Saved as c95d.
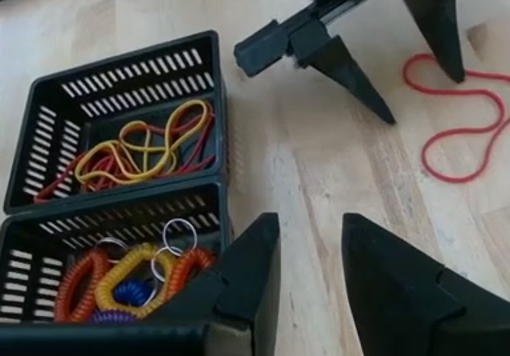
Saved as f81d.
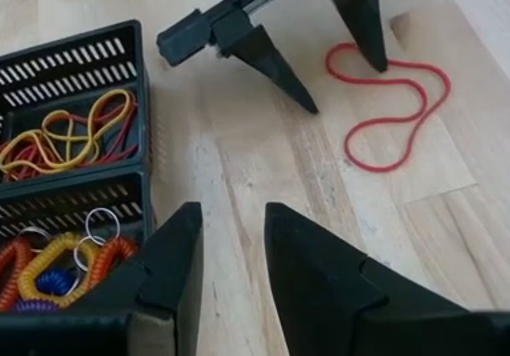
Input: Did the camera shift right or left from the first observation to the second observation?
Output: right
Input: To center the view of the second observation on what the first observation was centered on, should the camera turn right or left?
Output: left
